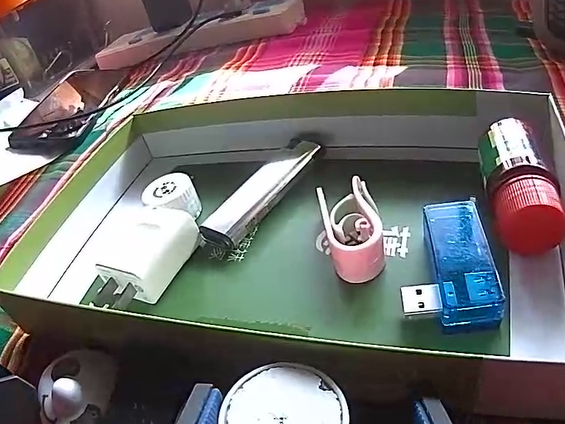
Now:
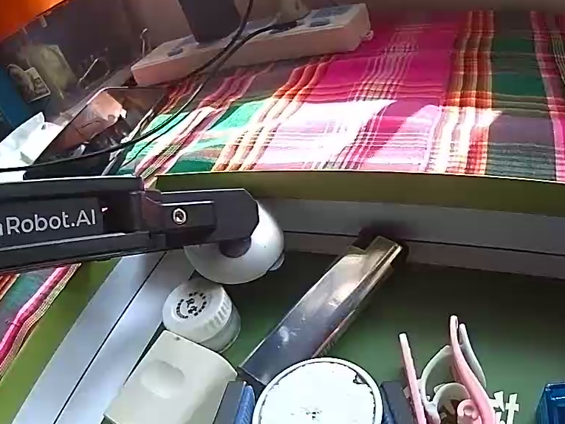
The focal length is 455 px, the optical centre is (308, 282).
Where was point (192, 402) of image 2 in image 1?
[167, 242]
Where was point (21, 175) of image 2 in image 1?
[6, 136]
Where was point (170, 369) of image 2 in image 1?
[150, 226]
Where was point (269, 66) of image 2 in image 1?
[218, 48]
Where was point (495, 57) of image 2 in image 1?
[408, 31]
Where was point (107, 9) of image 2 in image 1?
[71, 7]
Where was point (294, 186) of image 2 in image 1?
[238, 111]
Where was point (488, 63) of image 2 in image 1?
[401, 36]
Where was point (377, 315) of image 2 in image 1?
[305, 191]
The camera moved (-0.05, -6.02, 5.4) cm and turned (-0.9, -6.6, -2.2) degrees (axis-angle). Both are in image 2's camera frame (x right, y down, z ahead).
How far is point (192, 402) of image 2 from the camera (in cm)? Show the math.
Same point in image 1: (167, 242)
Lens distortion: too large to triangulate
Depth: about 14.0 cm
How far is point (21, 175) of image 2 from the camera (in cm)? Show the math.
Same point in image 1: (6, 136)
Lens distortion: too large to triangulate
Depth: about 29.7 cm
